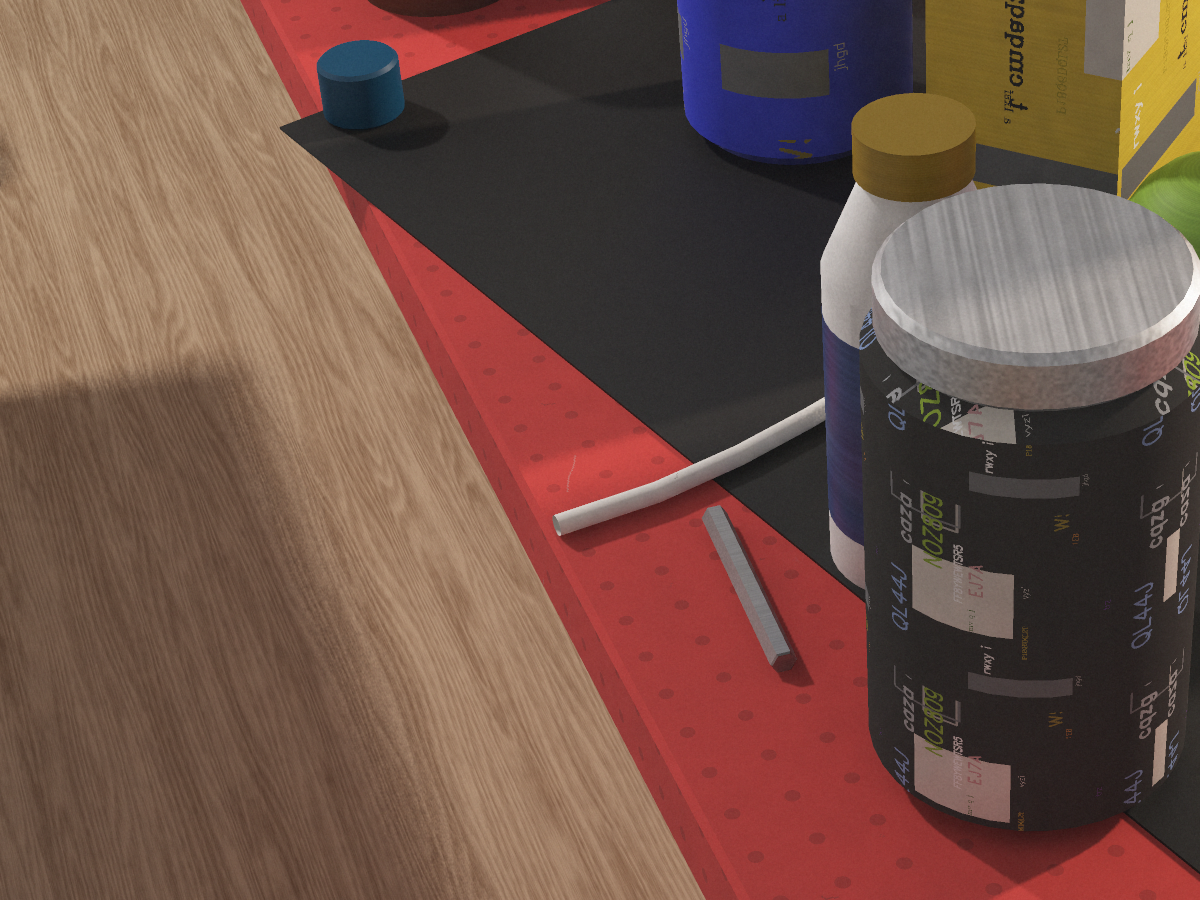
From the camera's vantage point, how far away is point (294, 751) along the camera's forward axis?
1789 millimetres

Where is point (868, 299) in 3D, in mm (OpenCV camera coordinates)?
(66, -37, 661)

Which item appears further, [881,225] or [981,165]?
[981,165]

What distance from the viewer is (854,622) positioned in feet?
2.324

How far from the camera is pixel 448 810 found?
1733mm

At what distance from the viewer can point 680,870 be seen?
5.493 ft

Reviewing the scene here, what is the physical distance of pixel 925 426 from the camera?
1.888 ft

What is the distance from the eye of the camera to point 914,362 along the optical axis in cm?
57.3

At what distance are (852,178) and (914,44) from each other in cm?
9.2

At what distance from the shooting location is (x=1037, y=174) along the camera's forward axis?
31.96 inches

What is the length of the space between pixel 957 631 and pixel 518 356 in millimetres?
250

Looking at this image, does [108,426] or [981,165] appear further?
[108,426]

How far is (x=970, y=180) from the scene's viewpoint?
0.653 metres

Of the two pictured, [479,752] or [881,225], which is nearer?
[881,225]

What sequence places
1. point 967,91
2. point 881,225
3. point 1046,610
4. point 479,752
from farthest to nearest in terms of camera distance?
point 479,752, point 967,91, point 881,225, point 1046,610

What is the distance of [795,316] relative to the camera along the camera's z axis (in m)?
0.823

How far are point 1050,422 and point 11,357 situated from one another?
1.728m

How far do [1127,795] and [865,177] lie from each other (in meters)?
0.160

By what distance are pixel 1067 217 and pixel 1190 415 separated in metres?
0.053

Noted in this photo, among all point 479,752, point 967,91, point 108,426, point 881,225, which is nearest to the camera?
point 881,225

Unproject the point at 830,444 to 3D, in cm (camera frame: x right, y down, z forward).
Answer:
(6.0, -0.1, 70.3)

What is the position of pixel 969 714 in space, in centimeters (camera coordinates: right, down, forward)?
(8.5, 6.1, 61.7)

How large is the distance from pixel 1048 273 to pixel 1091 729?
0.357 feet
